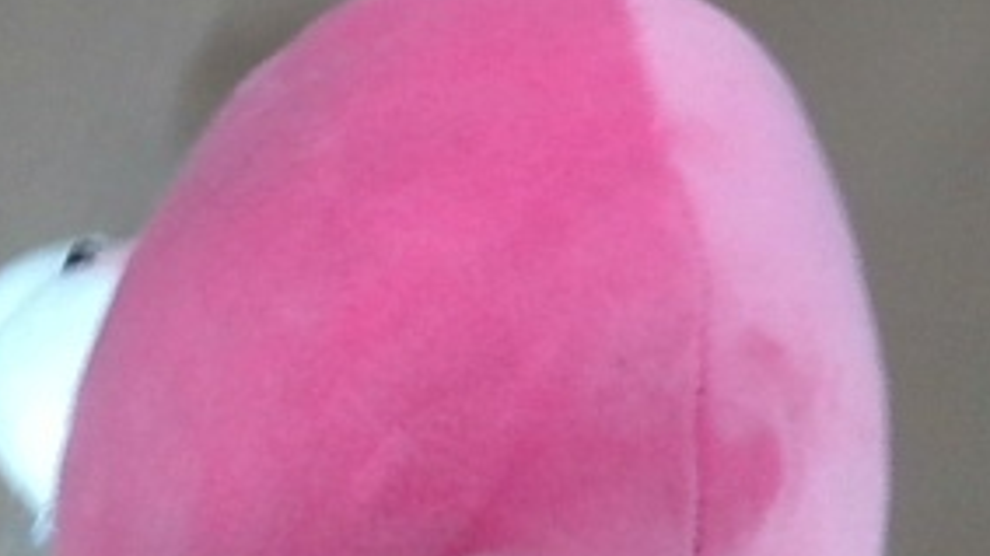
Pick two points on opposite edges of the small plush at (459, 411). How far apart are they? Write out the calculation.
Real size ~ 13.2 cm
Endpoints: (51, 537), (861, 288)
Size in the image = sqrt((861 - 51)**2 + (537 - 288)**2) = 847 px
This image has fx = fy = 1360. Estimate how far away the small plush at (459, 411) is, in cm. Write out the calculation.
Depth = focal length * real size / size in the image = 1360 * 13.2 / 847 = 21.2 cm
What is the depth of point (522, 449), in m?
0.189
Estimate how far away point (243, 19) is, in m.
0.535
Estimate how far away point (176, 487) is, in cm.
19.7
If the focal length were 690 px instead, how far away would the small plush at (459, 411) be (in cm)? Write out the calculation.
Depth = focal length * real size / size in the image = 690 * 13.2 / 847 = 10.8 cm
